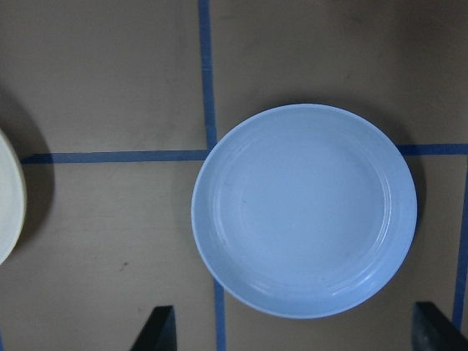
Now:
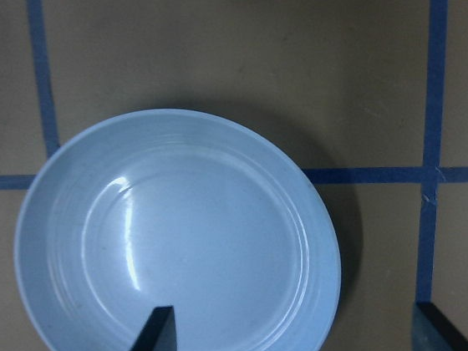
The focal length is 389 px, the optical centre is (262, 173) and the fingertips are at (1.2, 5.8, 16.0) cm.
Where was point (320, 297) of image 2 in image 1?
[398, 235]
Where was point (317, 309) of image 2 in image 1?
[395, 244]
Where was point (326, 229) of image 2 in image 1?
[406, 186]
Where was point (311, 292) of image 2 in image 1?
[391, 232]
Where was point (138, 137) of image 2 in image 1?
[276, 123]
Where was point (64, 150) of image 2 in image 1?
[228, 132]
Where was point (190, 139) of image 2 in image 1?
[312, 124]
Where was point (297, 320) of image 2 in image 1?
[379, 252]
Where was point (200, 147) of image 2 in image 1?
[317, 129]
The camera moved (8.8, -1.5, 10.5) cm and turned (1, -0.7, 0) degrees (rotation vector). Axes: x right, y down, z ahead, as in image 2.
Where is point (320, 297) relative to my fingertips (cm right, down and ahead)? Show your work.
Same point in image 1: (398, 235)
Lens distortion: small
With the camera's turn undone = (398, 235) rotated by (-1, 0.7, 0) degrees = (404, 242)
Shift in x = 404 − 320 = 84 px
Pixels from centre = 404 − 262 = 142 px
Depth = (focal length × move right − pixels from centre × move ahead) ÷ shift = (389 × 8.8 − 142 × 10.5) ÷ 84 = (3423.2 − 1491) ÷ 84 = 1932.2 ÷ 84 = 23.0 cm
Right of the camera = (x − centre x) × depth ÷ focal length = (320 − 262) × 23.0 ÷ 389 = 3.4 cm
Down from the camera = (y − centre y) × depth ÷ focal length = (297 − 173) × 23.0 ÷ 389 = 7.3 cm
From the fingertips = (right, down, depth) − fingertips = (3.4, 7.3, 23.0) − (1.2, 5.8, 16.0) = (2.2, 1.5, 7.0) cm
Between the fingers? no
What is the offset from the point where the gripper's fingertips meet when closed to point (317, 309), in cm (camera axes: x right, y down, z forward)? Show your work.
Same point in image 1: (395, 244)
Lens distortion: small
With the camera's turn undone = (395, 244) rotated by (-1, 0.7, 0) degrees = (401, 251)
Shift in x = 401 − 317 = 84 px
Pixels from centre = 401 − 262 = 139 px
Depth = (focal length × move right − pixels from centre × move ahead) ÷ shift = (389 × 8.8 − 139 × 10.5) ÷ 84 = (3423.2 − 1459.5) ÷ 84 = 1963.7 ÷ 84 = 23.4 cm
Right of the camera = (x − centre x) × depth ÷ focal length = (317 − 262) × 23.4 ÷ 389 = 3.3 cm
Down from the camera = (y − centre y) × depth ÷ focal length = (309 − 173) × 23.4 ÷ 389 = 8.2 cm
From the fingertips = (right, down, depth) − fingertips = (3.3, 8.2, 23.4) − (1.2, 5.8, 16.0) = (2.1, 2.4, 7.4) cm
Between the fingers? no
